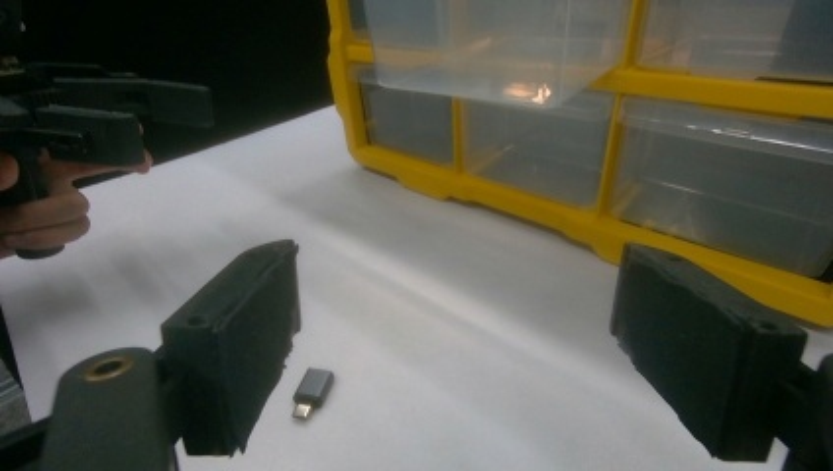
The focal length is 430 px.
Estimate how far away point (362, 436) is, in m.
0.197
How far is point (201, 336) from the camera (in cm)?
6.2
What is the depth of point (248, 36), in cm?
59.1
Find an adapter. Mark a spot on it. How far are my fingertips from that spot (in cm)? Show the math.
Where the fingertips would meet: at (449, 260), depth ≈ 11.2 cm
Adapter: at (311, 391), depth ≈ 20.9 cm
Ahead = object depth − fingertip depth = 20.9 − 11.2 = 9.7 cm
Right of the fingertips ≈ -6.0 cm
Down from the fingertips ≈ 7.0 cm
Distance = √(ahead² + right² + down²) = √(9.7² + (-6.0)² + 7.0²) = 13.4 cm
